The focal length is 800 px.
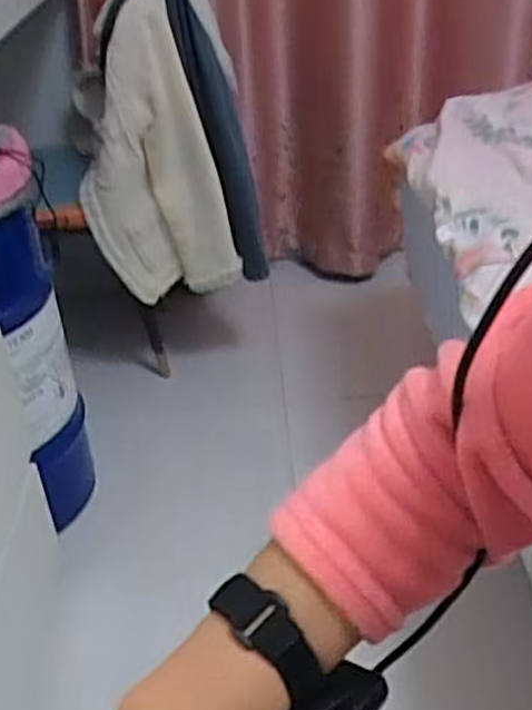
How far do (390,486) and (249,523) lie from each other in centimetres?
146.4

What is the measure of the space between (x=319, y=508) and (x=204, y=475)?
1.390 m

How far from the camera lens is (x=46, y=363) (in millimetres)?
1254

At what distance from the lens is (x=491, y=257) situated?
1.040 metres

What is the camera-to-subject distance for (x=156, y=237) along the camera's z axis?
1.600 meters

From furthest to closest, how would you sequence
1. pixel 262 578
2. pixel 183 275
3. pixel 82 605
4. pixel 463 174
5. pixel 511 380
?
pixel 183 275 > pixel 82 605 > pixel 463 174 > pixel 262 578 > pixel 511 380

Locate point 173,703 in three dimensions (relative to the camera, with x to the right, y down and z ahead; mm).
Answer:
(-41, 156, 349)

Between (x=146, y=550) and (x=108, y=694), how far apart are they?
294mm

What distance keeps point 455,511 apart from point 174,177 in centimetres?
125.3

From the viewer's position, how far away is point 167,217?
1.585 m

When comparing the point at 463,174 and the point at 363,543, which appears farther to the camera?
the point at 463,174

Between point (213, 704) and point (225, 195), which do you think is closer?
point (213, 704)

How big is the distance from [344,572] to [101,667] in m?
1.347

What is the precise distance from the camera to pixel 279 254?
227.6 centimetres

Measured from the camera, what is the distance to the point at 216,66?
153.1cm

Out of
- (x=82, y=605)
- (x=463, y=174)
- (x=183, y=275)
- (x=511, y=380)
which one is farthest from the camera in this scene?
(x=183, y=275)

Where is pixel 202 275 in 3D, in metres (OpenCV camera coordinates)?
(-0.133, -0.164, 1.676)

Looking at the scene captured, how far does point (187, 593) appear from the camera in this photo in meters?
1.684

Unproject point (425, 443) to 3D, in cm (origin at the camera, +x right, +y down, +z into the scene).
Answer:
(7.4, 4.1, 37.8)

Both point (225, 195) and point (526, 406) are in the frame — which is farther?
point (225, 195)

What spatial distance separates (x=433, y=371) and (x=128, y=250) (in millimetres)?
1264

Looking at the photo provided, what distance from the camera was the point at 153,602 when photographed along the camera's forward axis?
163.6 centimetres

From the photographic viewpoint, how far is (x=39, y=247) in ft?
4.023
